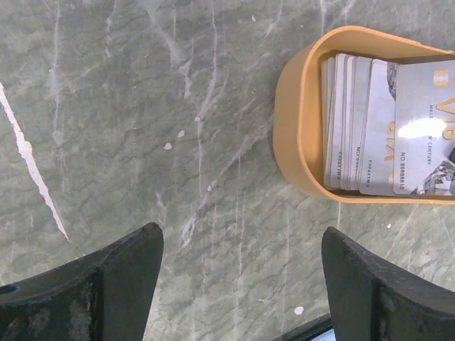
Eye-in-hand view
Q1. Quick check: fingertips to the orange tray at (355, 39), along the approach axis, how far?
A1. 122 millimetres

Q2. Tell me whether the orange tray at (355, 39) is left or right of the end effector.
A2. Right

